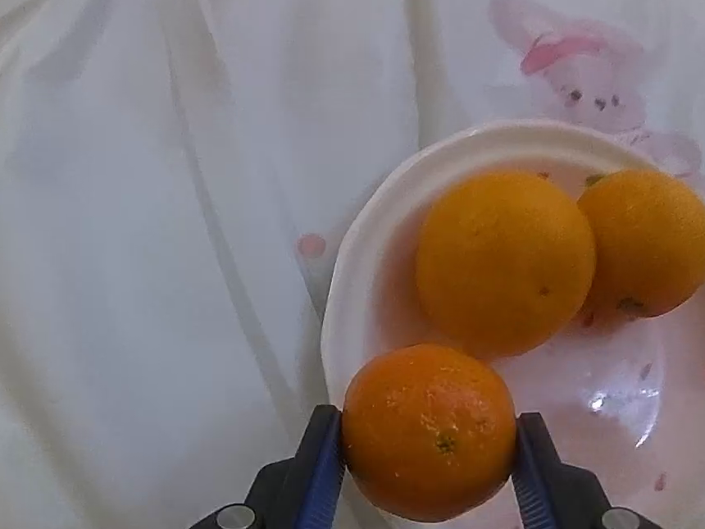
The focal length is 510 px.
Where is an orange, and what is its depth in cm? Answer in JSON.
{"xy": [507, 253], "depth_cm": 15.5}
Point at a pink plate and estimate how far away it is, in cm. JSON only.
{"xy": [661, 405], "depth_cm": 20.6}
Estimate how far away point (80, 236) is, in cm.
14.8
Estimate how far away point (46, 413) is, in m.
0.126
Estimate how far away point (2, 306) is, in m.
0.125
